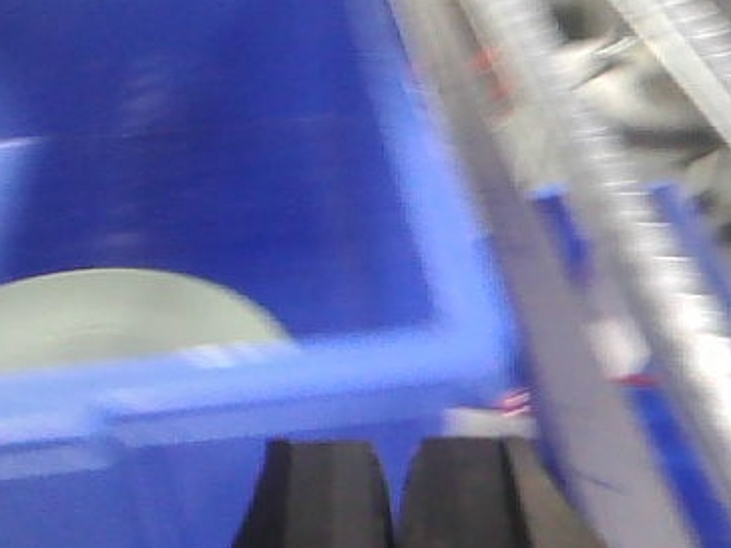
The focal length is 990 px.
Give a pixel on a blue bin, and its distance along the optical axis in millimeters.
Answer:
(117, 394), 280 millimeters

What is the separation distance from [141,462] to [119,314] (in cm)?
23.9

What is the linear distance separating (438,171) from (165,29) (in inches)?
15.19

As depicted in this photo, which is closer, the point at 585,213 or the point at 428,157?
the point at 428,157

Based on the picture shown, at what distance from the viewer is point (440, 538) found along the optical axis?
99mm

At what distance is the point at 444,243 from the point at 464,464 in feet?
0.735

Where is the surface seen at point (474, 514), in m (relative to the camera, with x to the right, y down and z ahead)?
(0.011, 0.025, 0.103)

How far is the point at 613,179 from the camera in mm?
667

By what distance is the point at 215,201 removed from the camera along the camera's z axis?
661 mm

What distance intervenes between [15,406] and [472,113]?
1.477 ft

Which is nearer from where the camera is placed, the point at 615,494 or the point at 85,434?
the point at 85,434

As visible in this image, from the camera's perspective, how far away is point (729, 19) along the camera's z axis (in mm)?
855

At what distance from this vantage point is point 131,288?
52.5 centimetres

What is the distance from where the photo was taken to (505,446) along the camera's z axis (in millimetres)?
115

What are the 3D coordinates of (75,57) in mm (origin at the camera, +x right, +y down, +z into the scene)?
(-202, -152, 697)

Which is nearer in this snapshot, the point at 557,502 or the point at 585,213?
the point at 557,502

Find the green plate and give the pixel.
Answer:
(57, 328)

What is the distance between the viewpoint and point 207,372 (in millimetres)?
283

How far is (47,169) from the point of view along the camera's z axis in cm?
70.2
